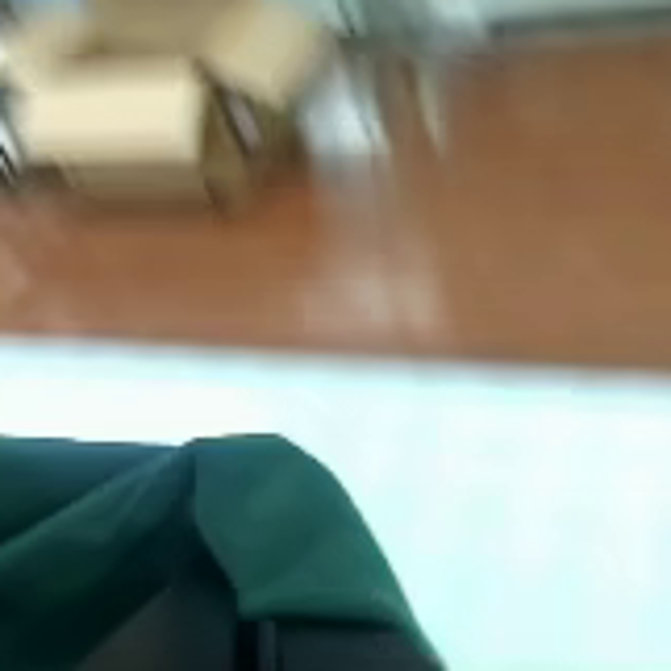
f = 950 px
Operator: Report the depth value at point column 373, row 231. Use millimeters.
Robot: 1041 mm
Operator: Tell me how far into the scene point column 64, row 389 sits, measured from the camera. Use millimeters.
Robot: 968 mm
Operator: Estimate how far from the lens point column 43, row 281 is. Use millimeters.
Robot: 1096 mm
Operator: How far away does point column 627, row 302 sit from the point where this was shot in millimeters?
Robot: 907 mm
Operator: what's the real distance point column 373, row 231 to point column 627, row 302
Use millimeters.
Robot: 275 mm
Operator: Camera distance of point column 618, row 493 in millimeters?
Robot: 776 mm
